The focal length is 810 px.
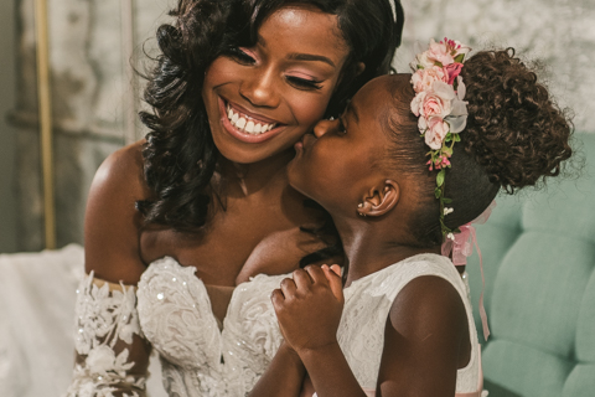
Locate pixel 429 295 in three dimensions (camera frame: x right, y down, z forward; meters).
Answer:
(0.18, 0.14, 1.14)

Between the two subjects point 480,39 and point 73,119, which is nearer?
point 480,39

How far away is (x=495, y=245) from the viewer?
1951 mm

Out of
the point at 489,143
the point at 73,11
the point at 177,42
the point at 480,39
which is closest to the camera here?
the point at 489,143

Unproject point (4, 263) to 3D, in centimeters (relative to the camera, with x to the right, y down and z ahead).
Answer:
(-87, 19, 244)

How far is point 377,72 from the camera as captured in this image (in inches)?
55.9

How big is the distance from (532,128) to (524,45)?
108 cm

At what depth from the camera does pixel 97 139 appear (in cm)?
399

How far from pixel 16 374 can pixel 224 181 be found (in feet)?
3.20

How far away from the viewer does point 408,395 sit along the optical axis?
3.62 ft

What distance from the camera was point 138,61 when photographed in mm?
3372

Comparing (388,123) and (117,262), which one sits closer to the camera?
(388,123)

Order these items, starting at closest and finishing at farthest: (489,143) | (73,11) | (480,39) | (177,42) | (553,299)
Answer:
(489,143) → (177,42) → (553,299) → (480,39) → (73,11)

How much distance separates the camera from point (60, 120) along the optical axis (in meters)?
4.24

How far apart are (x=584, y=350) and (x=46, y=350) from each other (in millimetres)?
1347

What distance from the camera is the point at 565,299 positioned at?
1.74 metres

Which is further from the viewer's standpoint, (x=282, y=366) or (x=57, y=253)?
(x=57, y=253)

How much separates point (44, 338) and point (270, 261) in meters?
0.98

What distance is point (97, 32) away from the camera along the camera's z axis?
4.00 meters

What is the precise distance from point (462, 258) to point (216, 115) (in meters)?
0.47

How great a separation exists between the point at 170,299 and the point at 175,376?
191 millimetres

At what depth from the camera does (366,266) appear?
128cm

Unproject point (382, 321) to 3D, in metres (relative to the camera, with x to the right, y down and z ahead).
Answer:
(0.12, 0.18, 1.19)
